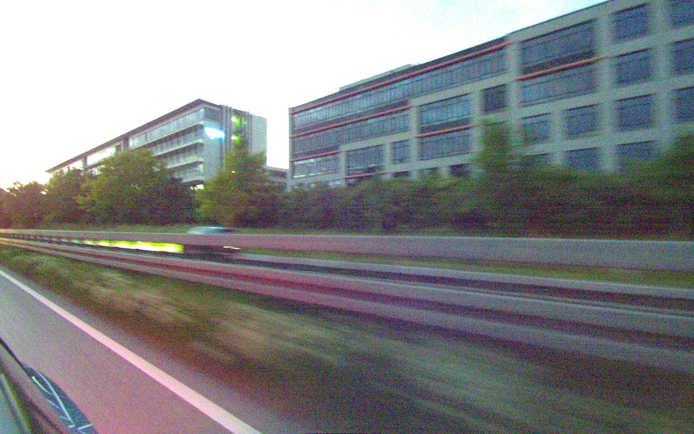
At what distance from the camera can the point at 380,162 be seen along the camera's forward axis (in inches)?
1665

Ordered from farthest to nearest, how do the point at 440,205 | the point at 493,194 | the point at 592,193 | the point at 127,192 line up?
1. the point at 127,192
2. the point at 440,205
3. the point at 592,193
4. the point at 493,194

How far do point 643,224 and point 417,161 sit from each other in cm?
2182

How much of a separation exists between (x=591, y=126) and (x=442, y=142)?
43.9 feet

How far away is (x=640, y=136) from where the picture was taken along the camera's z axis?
2697cm

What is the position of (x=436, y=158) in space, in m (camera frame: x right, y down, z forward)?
(9.92, -5.84, 37.85)

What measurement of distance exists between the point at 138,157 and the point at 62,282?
57119 millimetres

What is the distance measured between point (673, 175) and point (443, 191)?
13832mm

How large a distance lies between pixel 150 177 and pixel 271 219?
1230 inches

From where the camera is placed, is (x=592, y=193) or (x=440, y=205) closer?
(x=592, y=193)

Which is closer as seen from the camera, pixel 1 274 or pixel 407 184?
pixel 1 274

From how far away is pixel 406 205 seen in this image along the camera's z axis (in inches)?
1139

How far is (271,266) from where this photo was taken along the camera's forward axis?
13.2 meters

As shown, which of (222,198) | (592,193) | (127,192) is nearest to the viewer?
(592,193)

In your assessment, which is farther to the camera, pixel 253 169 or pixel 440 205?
pixel 253 169

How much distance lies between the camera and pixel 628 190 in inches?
787

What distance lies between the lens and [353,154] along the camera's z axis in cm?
4473

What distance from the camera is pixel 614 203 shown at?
20631 millimetres

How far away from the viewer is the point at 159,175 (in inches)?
2494

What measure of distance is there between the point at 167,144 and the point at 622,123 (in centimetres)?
7485

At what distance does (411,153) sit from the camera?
129 ft

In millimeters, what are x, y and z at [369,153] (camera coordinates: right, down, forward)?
(3427, -7315, 43442)

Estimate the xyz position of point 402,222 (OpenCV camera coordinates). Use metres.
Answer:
(4.90, 0.56, 29.13)
